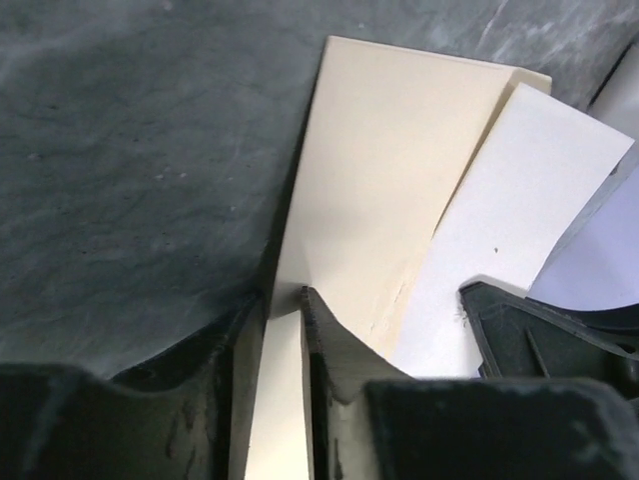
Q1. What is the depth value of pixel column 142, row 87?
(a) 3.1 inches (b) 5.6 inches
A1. a

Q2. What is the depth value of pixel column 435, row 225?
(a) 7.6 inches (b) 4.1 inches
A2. a

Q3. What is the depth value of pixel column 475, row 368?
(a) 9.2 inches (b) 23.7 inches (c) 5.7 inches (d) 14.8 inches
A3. a

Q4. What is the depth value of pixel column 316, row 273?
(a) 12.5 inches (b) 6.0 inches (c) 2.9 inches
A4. b

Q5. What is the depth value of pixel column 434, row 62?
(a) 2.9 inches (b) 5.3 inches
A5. b

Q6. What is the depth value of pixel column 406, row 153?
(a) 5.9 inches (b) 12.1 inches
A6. a

